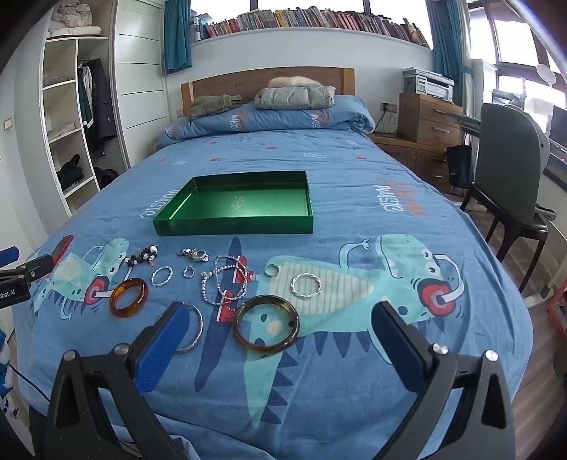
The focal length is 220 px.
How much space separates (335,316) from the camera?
0.237 meters

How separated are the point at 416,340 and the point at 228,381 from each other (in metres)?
0.195

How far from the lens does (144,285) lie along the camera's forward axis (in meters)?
0.284

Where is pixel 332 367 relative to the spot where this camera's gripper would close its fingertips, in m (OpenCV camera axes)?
(0.052, 0.097, 0.062)

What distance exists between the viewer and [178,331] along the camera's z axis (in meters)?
0.093

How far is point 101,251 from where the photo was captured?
1.196 ft

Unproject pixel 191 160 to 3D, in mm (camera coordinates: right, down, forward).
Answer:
(-383, -337, 839)

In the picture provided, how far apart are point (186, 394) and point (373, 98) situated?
2.163 metres

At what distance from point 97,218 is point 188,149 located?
2.373 ft

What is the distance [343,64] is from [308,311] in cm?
200.5

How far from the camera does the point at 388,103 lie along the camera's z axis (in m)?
1.518

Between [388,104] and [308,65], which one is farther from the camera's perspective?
[388,104]

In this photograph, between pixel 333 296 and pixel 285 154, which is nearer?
pixel 333 296

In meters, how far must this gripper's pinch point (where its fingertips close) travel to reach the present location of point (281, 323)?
0.125

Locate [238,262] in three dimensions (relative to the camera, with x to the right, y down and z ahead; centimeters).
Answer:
(-6.3, 3.6, 31.5)

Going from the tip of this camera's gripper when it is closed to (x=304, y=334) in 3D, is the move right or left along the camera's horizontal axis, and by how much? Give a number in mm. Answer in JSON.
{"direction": "right", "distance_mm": 25}

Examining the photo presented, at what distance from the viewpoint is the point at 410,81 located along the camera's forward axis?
1.239 meters

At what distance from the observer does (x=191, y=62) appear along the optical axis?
54.02 inches

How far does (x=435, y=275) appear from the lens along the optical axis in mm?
261

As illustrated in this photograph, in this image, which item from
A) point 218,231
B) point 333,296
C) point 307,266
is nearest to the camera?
point 333,296

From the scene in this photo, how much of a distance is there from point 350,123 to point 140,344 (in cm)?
156.2

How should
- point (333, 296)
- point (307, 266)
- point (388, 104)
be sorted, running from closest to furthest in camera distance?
point (333, 296), point (307, 266), point (388, 104)

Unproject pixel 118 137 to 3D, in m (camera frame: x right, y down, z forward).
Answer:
(-1.248, -0.775, 1.194)

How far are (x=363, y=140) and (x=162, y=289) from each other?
4.059 ft

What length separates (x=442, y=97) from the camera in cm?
114.6

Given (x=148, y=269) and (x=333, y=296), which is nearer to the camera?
(x=333, y=296)

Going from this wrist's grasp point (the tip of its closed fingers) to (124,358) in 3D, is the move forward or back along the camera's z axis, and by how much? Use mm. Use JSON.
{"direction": "back", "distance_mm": 74}
